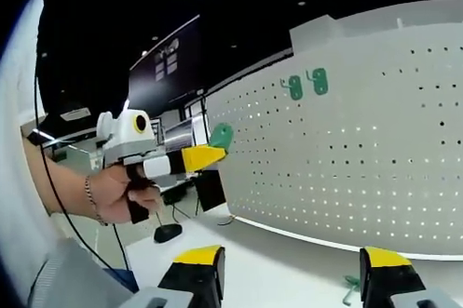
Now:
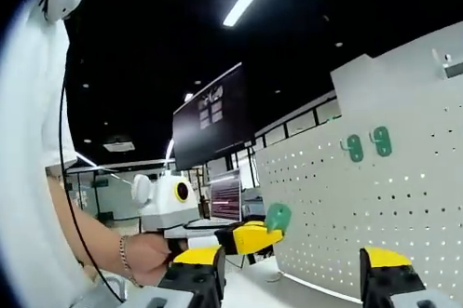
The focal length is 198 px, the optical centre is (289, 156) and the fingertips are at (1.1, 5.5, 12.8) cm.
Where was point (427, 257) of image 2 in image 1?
[378, 205]
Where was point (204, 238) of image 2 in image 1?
[157, 159]
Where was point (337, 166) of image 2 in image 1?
[279, 104]
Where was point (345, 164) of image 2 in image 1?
[286, 102]
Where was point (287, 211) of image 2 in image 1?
[230, 130]
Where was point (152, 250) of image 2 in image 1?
[113, 182]
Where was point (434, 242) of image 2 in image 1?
[384, 192]
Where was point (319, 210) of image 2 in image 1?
[264, 156]
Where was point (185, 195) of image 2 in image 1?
[143, 127]
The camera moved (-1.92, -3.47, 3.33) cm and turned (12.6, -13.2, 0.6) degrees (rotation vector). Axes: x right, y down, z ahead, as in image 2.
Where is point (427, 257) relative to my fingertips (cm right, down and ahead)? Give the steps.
Match in image 1: (378, 205)
Lens distortion: too large to triangulate
Depth ~ 21.4 cm
Right of the camera ~ 20.8 cm
Down from the camera ~ 15.1 cm
From the fingertips = (right, down, depth) - fingertips = (20.8, 15.1, 21.4) - (1.1, 5.5, 12.8) = (19.7, 9.6, 8.6) cm
Between the fingers? no
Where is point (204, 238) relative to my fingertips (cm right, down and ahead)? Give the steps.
Match in image 1: (157, 159)
Lens distortion: too large to triangulate
Depth ~ 17.4 cm
Right of the camera ~ -8.5 cm
Down from the camera ~ 8.3 cm
From the fingertips = (right, down, depth) - fingertips = (-8.5, 8.3, 17.4) - (1.1, 5.5, 12.8) = (-9.6, 2.8, 4.6) cm
Between the fingers? no
